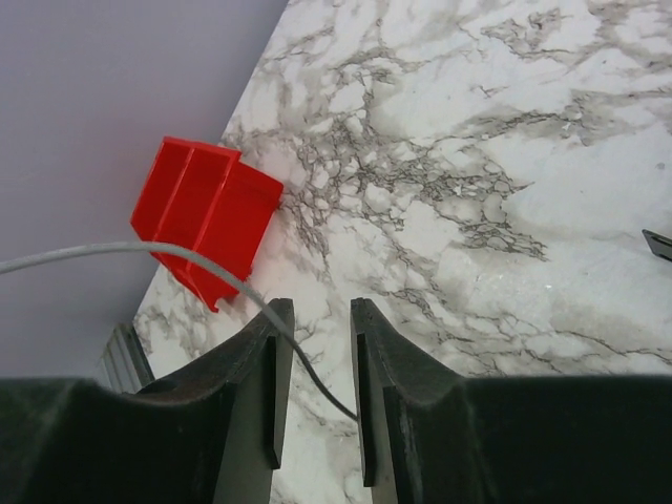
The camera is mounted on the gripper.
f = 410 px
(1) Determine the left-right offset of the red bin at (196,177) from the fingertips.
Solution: The off-center distance of the red bin at (196,177) from the gripper centerline is 6.8 inches to the left.
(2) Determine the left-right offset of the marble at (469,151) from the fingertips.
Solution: The off-center distance of the marble at (469,151) from the gripper centerline is 4.5 inches to the right.
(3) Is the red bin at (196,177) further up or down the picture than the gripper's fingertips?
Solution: In the picture, the red bin at (196,177) appears further up.
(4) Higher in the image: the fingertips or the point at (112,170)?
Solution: The point at (112,170) is higher in the image.
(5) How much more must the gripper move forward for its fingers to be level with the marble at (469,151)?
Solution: Measured along the approach axis, the fingertips are short of the marble at (469,151) by 7.7 inches.
